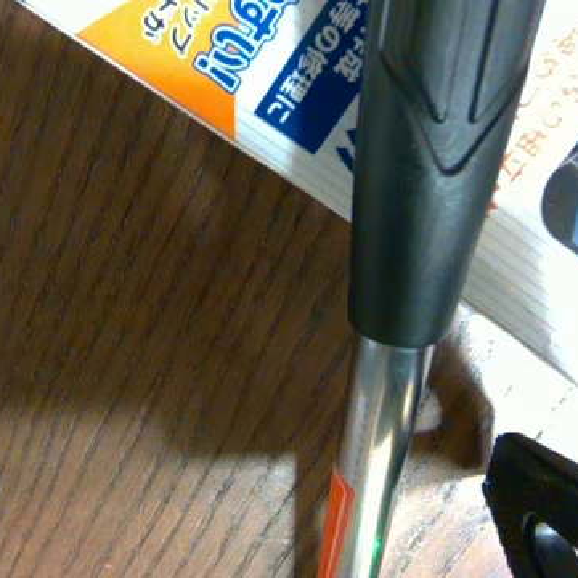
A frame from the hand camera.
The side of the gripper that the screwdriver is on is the right.
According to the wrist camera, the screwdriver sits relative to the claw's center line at 6.7 centimetres up.
